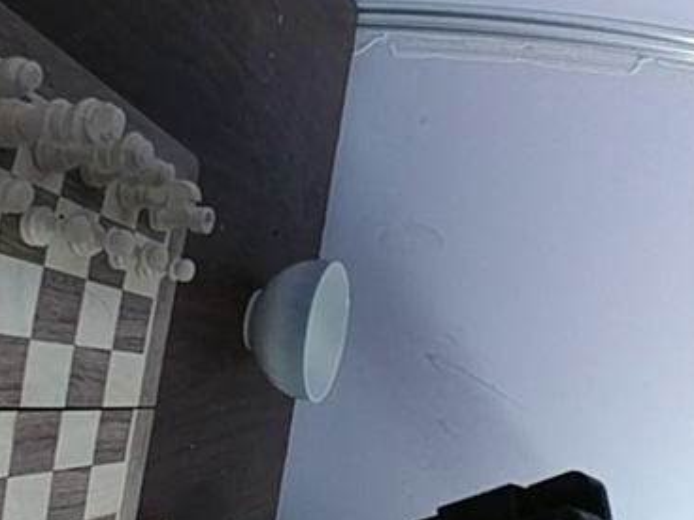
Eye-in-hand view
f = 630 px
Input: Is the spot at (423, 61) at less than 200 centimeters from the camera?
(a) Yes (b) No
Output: (a)
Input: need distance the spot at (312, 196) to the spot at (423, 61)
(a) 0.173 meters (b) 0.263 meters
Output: (b)
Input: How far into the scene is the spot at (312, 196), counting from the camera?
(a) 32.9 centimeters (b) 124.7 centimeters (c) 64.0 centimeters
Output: (c)
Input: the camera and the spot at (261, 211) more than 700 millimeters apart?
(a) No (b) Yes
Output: (a)
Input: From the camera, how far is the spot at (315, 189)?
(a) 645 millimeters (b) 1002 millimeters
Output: (a)
